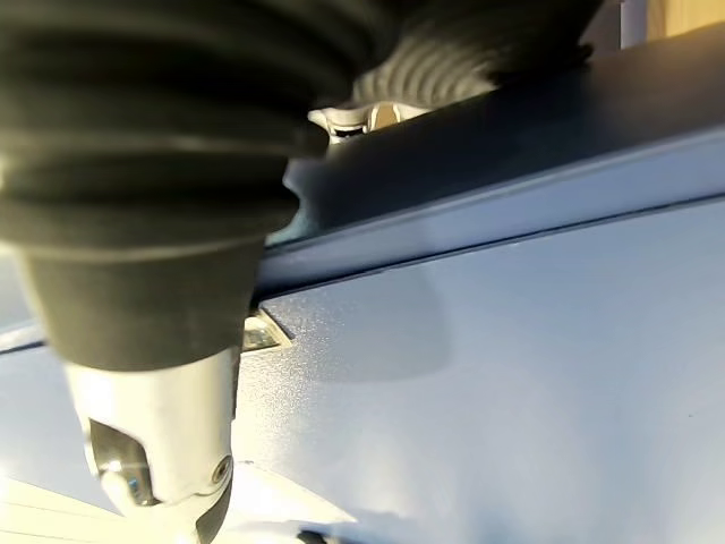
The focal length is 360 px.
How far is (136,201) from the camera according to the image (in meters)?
0.055

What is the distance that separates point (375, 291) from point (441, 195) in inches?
1.06

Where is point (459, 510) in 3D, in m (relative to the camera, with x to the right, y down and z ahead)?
(0.051, 0.100, 0.160)

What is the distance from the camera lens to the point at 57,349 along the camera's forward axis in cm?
7.0

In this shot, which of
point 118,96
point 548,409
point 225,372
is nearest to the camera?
point 118,96

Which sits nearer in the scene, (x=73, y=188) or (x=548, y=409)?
(x=73, y=188)

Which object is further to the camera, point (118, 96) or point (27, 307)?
point (27, 307)

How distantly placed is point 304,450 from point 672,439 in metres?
0.124

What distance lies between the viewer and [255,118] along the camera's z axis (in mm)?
56

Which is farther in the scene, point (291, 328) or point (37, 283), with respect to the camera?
point (291, 328)

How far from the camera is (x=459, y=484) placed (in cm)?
14.4

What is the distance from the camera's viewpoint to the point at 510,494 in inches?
5.63

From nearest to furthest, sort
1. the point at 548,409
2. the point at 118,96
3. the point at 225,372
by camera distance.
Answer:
the point at 118,96, the point at 225,372, the point at 548,409

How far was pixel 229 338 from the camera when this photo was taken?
0.259 feet

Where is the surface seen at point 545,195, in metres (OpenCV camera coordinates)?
(0.037, -0.017, 0.067)

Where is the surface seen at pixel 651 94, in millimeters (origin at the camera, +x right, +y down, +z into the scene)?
(58, -36, 67)

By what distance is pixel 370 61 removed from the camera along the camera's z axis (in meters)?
0.066

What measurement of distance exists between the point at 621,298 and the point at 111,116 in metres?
0.099

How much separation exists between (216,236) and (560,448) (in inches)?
4.86

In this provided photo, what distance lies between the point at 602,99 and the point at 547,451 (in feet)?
0.345

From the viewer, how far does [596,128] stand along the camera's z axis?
0.068 meters

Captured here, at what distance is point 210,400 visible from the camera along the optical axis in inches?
3.31

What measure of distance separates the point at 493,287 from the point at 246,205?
5.6 centimetres
